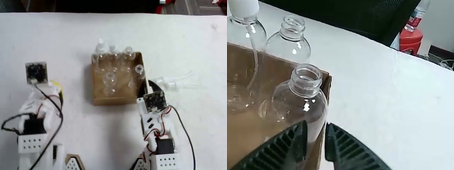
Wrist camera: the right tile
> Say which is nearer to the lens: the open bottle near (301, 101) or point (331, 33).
the open bottle near (301, 101)
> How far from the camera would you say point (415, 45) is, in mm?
1492 mm
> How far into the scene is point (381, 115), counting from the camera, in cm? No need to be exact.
32 cm
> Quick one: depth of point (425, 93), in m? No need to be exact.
0.39 m
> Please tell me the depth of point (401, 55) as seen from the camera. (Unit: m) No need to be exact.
0.45 m
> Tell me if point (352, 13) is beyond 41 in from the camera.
nope
